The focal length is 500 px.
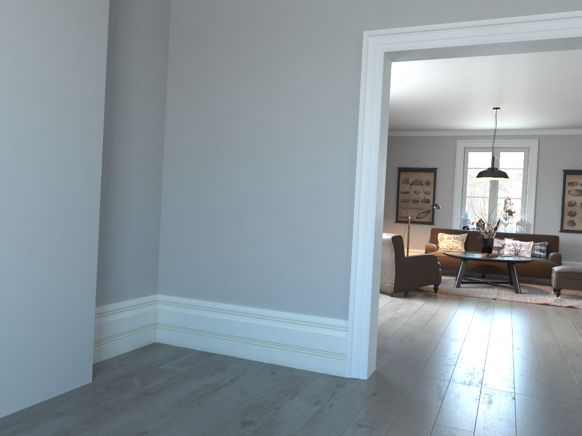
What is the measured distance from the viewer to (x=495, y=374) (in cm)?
343

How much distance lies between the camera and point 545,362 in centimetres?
377

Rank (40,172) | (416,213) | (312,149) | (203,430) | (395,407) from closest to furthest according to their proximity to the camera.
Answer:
(203,430) < (40,172) < (395,407) < (312,149) < (416,213)

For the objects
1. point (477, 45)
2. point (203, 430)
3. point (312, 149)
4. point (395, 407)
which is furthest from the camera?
point (312, 149)

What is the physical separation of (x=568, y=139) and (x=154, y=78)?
8.11m

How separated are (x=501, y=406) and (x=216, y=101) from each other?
2.69 metres

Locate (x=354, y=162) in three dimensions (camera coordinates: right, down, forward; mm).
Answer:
(411, -339, 3240)

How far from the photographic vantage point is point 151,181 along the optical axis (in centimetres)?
372

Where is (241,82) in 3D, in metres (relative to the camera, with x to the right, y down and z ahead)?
(-0.35, -0.94, 3.57)

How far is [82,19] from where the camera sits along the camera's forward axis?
8.87 feet

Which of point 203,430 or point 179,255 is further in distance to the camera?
point 179,255

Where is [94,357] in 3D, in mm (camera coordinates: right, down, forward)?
(-1261, 918, 3227)

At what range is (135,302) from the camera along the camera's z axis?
3.60 m

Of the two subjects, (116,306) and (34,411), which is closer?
(34,411)

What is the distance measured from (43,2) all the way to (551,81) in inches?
222

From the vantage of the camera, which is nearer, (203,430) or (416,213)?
(203,430)

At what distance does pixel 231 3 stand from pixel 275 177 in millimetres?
1310

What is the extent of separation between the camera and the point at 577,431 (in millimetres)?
2558

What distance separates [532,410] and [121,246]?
8.98 feet

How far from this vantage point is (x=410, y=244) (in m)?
10.2

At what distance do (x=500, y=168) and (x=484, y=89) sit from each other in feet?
11.3

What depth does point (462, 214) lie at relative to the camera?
32.4 ft

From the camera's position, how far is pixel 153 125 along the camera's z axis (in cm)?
370
